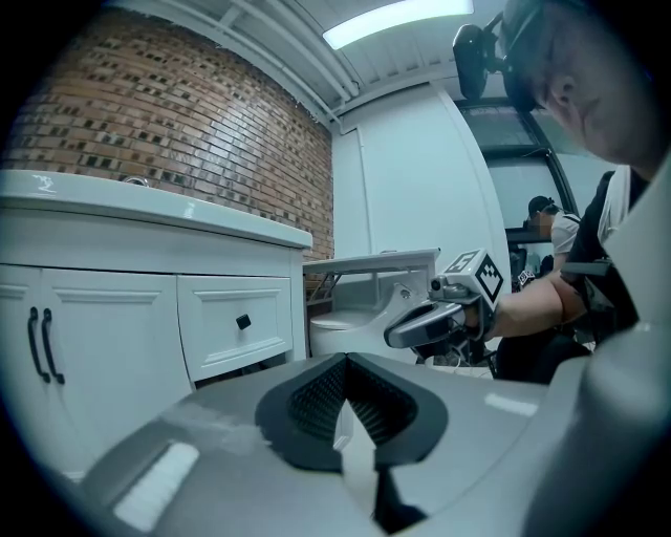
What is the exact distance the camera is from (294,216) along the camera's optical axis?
3.488ft

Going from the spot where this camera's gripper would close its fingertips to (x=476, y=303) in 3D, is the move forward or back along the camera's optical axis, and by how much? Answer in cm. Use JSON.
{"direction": "forward", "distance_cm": 6.6}

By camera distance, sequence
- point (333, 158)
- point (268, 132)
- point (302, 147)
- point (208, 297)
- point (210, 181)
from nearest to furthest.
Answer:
point (208, 297) → point (210, 181) → point (268, 132) → point (302, 147) → point (333, 158)

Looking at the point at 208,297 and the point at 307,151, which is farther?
the point at 307,151

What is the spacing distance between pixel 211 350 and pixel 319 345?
0.606 m

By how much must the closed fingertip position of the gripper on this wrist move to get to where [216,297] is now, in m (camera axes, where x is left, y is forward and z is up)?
(0.273, 0.183, -0.006)

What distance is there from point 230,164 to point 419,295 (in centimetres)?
122.8

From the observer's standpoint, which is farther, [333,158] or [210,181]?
[333,158]

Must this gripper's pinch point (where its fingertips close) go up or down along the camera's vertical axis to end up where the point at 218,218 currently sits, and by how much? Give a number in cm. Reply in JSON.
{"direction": "up", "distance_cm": 16.0}

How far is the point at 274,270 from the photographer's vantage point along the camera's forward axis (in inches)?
16.92

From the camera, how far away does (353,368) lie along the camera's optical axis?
0.300ft

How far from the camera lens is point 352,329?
743 mm

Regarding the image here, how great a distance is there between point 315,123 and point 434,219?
1536 mm

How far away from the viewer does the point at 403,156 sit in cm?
113.6

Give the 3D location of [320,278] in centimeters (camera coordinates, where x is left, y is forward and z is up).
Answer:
(13.2, 116.4, -6.2)

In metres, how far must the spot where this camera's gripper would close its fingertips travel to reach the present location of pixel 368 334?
0.672

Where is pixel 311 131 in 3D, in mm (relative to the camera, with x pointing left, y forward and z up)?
(258, 1254, 1367)

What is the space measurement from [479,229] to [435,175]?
526mm

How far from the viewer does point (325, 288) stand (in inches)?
48.09

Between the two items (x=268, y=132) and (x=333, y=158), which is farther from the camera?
(x=333, y=158)

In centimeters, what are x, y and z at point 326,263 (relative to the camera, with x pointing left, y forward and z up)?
(5.5, 74.9, 3.0)

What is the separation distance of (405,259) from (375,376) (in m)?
0.616

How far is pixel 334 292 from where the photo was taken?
136.1 centimetres

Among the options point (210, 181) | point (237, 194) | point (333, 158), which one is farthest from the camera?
point (333, 158)

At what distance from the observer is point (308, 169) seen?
1.205 metres

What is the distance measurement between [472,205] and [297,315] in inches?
51.30

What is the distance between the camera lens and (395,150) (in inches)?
45.89
